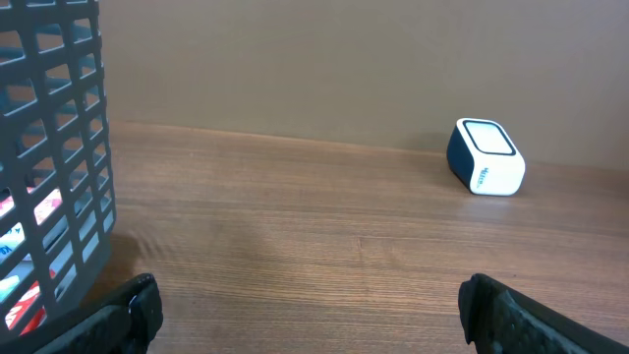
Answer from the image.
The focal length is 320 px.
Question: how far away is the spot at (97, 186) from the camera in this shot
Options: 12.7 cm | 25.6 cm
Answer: 25.6 cm

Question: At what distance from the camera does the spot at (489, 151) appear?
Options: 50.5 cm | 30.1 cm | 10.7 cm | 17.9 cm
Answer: 50.5 cm

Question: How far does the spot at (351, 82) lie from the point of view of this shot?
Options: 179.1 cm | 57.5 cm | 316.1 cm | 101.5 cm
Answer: 57.5 cm

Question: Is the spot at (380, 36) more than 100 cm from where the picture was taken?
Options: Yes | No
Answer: No

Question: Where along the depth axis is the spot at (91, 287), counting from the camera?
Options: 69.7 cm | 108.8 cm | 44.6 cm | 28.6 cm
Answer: 28.6 cm

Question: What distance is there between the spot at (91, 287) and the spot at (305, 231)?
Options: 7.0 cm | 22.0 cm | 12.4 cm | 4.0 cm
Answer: 22.0 cm

